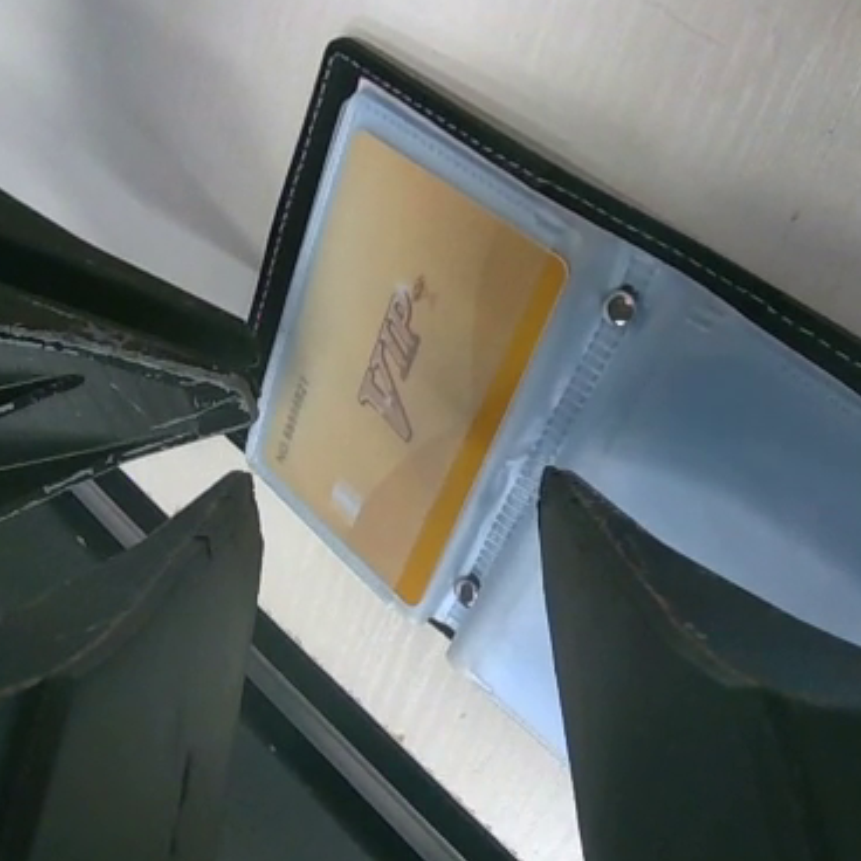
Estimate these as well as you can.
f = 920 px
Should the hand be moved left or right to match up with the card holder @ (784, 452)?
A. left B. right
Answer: B.
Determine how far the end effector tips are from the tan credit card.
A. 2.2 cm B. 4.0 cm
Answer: B.
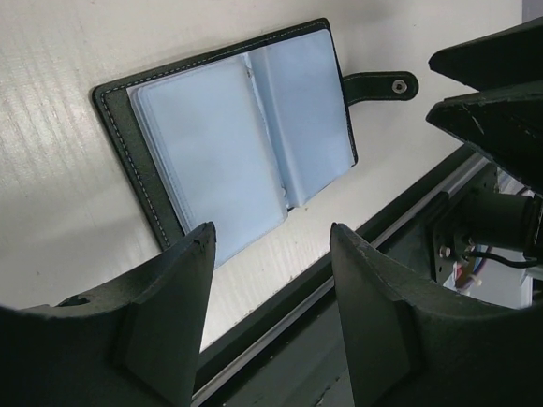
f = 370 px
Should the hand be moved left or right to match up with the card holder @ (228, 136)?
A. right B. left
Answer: B.
